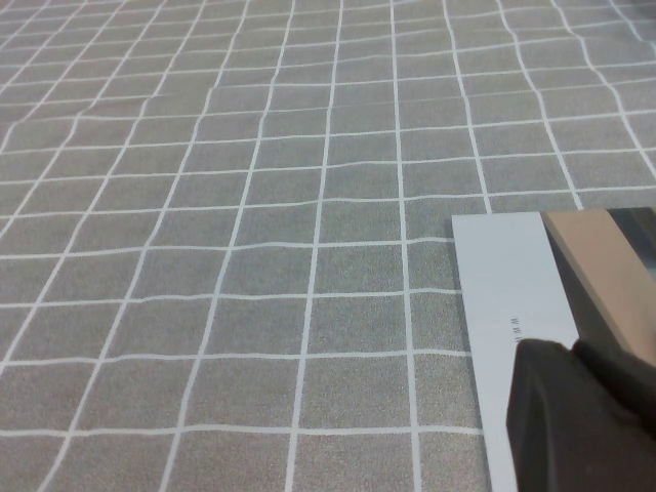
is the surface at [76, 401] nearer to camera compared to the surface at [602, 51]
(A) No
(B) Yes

B

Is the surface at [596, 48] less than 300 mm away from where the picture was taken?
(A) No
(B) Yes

A

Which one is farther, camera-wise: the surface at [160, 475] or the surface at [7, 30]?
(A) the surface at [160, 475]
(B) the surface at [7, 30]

B

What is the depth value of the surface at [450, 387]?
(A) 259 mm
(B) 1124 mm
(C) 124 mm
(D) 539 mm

A

